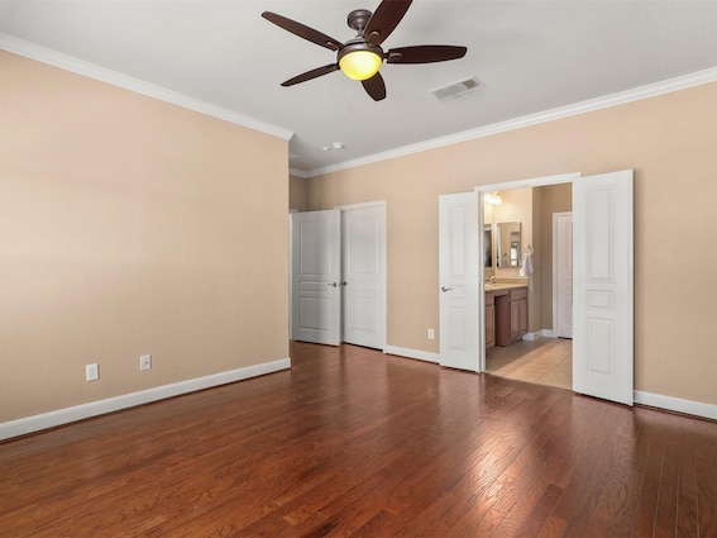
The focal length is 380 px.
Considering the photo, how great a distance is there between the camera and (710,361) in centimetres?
334

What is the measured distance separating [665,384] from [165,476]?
4.10 metres

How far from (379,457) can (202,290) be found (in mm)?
2421

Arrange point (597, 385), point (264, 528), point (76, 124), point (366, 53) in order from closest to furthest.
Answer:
point (264, 528) → point (366, 53) → point (76, 124) → point (597, 385)

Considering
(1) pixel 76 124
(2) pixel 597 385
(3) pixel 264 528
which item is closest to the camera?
(3) pixel 264 528

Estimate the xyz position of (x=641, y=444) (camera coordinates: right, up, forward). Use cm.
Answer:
(200, -125, 280)

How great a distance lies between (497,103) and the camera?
3.90 metres

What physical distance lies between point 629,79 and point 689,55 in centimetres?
42

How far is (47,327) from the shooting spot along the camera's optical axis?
9.43 ft

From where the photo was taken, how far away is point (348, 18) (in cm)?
241

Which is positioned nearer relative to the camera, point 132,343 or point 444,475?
point 444,475

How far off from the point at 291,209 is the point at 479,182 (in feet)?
10.2

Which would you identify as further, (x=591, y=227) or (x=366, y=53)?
(x=591, y=227)

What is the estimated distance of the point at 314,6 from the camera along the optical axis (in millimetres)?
2404

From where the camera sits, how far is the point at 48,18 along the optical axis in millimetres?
2483

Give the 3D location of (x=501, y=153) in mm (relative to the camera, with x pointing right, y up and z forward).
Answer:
(1651, 1338, 4514)

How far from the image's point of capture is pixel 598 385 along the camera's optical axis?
12.3 ft

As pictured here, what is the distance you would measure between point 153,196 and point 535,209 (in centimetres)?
589

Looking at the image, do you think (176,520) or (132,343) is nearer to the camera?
(176,520)

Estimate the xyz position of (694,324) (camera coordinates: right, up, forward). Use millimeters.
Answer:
(2877, -476, 3398)

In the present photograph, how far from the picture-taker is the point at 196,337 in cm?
382

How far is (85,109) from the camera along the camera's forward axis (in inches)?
121

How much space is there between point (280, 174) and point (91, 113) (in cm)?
199
